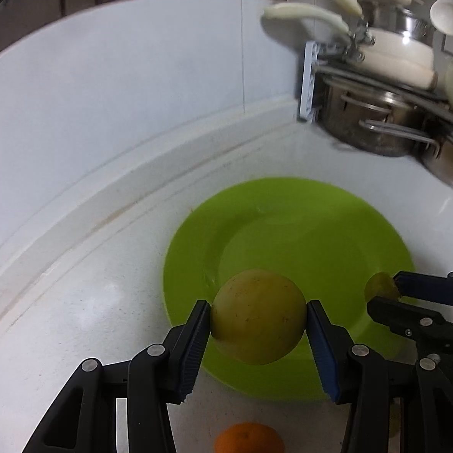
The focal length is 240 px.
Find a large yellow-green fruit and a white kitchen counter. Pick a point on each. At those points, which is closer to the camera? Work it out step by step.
Large yellow-green fruit: at (258, 319), depth ≈ 9.8 cm
White kitchen counter: at (68, 292), depth ≈ 18.6 cm
Depths: 9.8 < 18.6
Answer: large yellow-green fruit
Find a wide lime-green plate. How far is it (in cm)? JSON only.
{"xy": [299, 230], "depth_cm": 22.9}
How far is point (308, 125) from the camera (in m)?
0.407
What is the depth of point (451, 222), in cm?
25.0
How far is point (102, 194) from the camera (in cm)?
22.5
